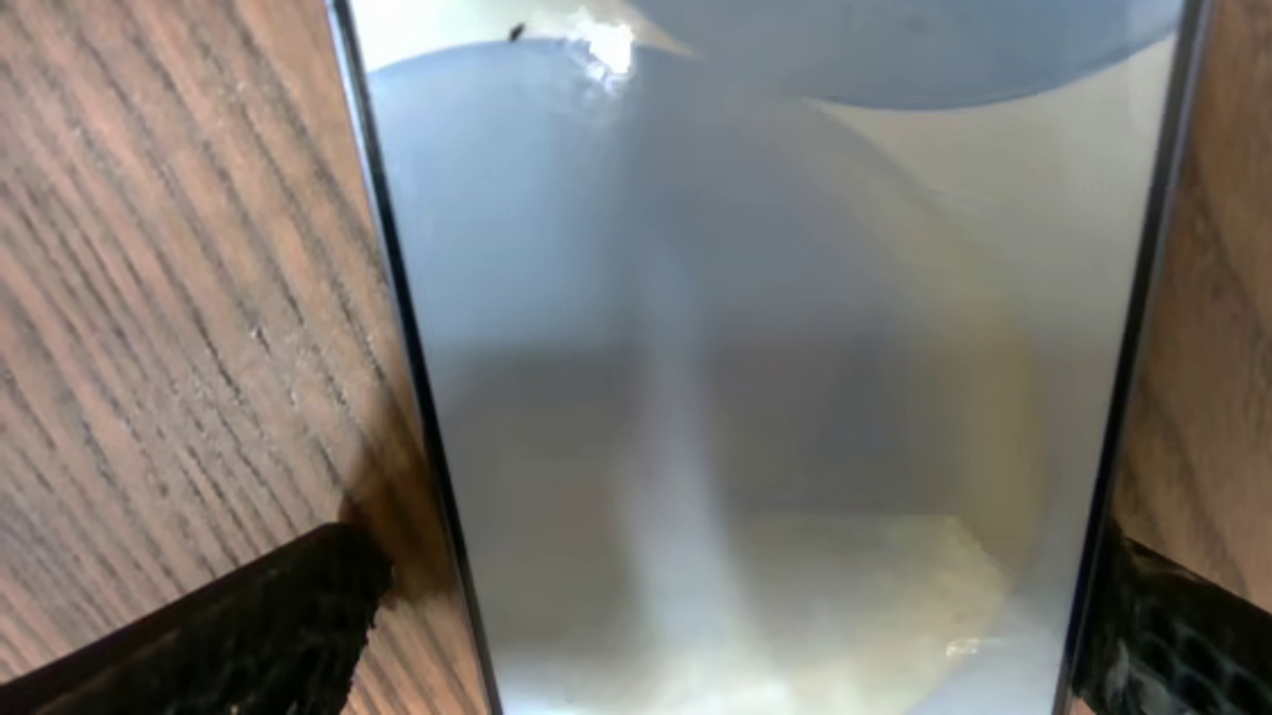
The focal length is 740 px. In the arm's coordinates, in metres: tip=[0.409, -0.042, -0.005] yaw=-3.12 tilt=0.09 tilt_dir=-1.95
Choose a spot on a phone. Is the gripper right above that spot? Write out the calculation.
Phone: at (770, 126)
Spot straight below the gripper: (723, 568)
Offset right in the image ≈ 0.004 m
Offset up in the image ≈ 0.057 m
Image right, in the arm's axes = (cos(yaw), sin(yaw)) = (cos(-3.12), sin(-3.12)) = (-1.000, -0.022)
Image up, in the arm's axes = (-sin(yaw), cos(yaw)) = (0.022, -1.000)
Move = offset right × image right + offset up × image up = 0.004 × (-1.000, -0.022) + 0.057 × (0.022, -1.000) = (-0.003, -0.057) m
Target = tip + move = (0.409, -0.042) + (-0.003, -0.057) = (0.406, -0.099) m
Length of the move = √((-0.003)² + (-0.057)²) = 0.057 m
Lined up (within 0.02 m)? 0.057 ≥ 0.02, so no
